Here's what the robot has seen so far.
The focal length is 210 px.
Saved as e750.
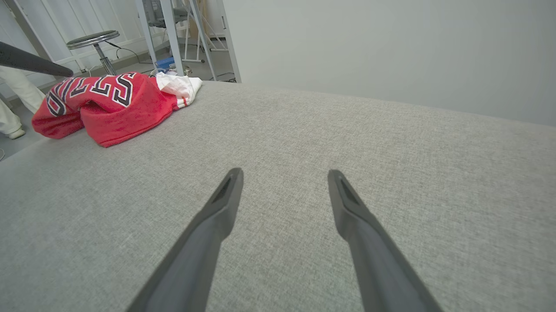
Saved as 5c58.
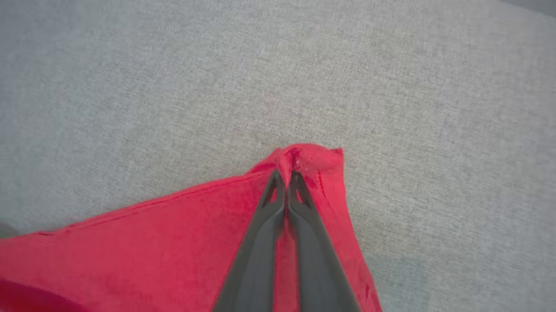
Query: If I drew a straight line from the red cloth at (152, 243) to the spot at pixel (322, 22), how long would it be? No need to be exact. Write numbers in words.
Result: twenty centimetres
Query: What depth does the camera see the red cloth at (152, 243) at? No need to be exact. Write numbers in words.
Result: fourteen centimetres
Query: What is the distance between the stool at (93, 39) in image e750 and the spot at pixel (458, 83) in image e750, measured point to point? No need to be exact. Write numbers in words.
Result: one hundred seventy-nine centimetres
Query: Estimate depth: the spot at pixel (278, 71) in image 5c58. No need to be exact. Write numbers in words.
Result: sixteen centimetres
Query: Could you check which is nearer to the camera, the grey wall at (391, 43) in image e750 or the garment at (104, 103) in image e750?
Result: the garment
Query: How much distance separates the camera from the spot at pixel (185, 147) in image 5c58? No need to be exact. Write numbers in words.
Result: fifteen centimetres
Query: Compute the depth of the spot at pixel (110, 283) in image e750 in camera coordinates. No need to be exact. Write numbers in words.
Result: fourteen centimetres
